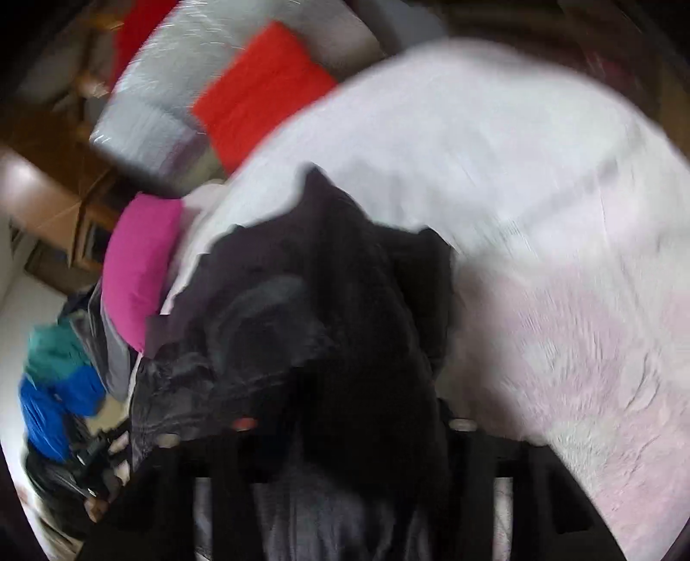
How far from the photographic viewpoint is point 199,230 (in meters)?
0.497

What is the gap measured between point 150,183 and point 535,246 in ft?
3.998

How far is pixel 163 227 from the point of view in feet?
1.404

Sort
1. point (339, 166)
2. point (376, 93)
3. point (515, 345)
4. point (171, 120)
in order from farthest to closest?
point (171, 120)
point (376, 93)
point (339, 166)
point (515, 345)

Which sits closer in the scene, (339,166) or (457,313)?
(457,313)

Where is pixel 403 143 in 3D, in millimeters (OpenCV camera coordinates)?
(51, -149, 213)

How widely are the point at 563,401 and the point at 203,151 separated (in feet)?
3.621

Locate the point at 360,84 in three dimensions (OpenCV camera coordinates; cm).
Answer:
(2.1, -40.6, 37.1)

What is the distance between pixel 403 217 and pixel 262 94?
630mm

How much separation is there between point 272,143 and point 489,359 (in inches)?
21.51

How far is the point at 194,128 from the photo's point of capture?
663 millimetres

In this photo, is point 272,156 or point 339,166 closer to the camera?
point 339,166

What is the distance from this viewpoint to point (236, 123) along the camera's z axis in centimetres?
54.9

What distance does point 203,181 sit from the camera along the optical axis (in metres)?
0.871

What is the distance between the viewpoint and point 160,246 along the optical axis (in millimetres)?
435

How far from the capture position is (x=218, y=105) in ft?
1.799

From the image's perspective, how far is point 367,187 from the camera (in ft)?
0.708
